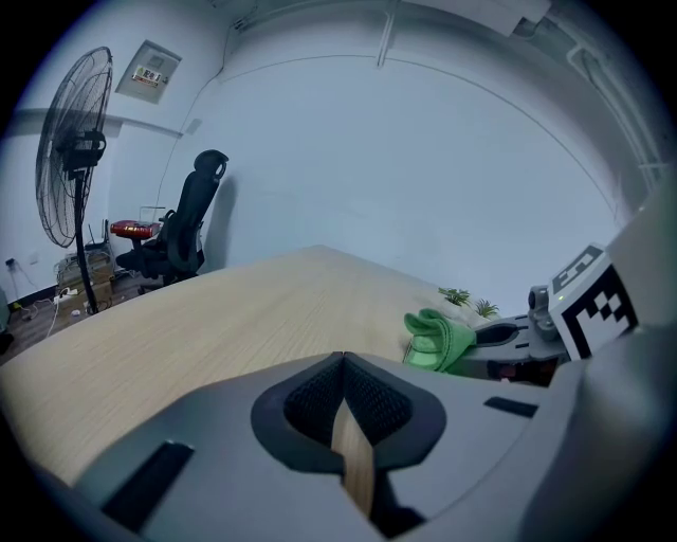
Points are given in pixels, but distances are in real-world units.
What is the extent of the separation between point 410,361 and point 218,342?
211mm

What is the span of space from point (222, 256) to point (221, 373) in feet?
4.674

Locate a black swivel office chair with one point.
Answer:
[190, 229]

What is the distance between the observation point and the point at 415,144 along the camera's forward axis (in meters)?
0.701

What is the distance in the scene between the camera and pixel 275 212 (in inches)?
38.71

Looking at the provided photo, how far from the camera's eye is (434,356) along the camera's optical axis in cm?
13.8

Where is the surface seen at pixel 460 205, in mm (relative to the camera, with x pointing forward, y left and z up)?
(720, -654, 364)

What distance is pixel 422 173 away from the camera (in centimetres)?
73.3

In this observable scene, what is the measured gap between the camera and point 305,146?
2.756 ft

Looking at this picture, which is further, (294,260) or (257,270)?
(294,260)

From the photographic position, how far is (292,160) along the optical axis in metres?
0.878

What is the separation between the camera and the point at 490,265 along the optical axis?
2.423 ft

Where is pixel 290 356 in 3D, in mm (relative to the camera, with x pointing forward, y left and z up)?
(165, 57, -95)

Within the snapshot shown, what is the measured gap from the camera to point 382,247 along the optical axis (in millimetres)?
874

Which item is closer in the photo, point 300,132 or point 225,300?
point 225,300

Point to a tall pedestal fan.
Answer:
[75, 147]

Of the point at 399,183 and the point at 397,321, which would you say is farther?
the point at 399,183

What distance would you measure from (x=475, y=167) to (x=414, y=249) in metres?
0.610

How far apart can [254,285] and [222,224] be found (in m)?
1.245
